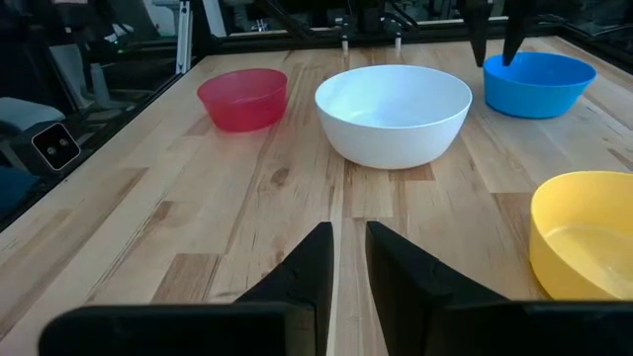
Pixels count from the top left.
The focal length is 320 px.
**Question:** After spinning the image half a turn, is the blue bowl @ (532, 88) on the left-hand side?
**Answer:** yes

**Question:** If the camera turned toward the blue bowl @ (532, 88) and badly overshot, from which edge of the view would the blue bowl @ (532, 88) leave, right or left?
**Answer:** left

